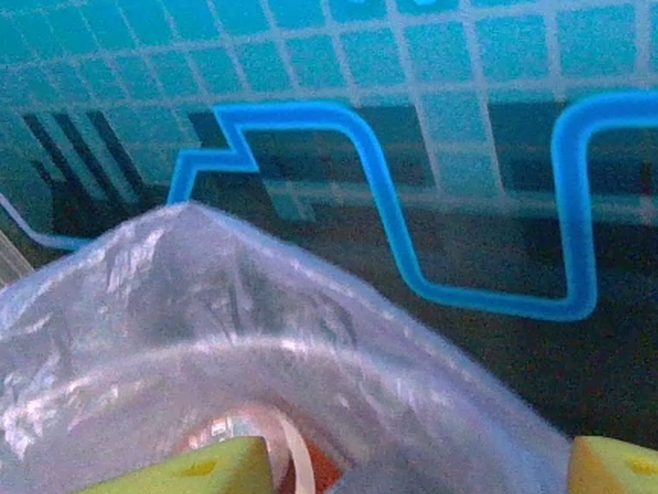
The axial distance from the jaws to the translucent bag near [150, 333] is 0.108 meters.
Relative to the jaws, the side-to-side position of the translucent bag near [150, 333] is 0.095 meters to the left.
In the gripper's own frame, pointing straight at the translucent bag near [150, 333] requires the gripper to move down.
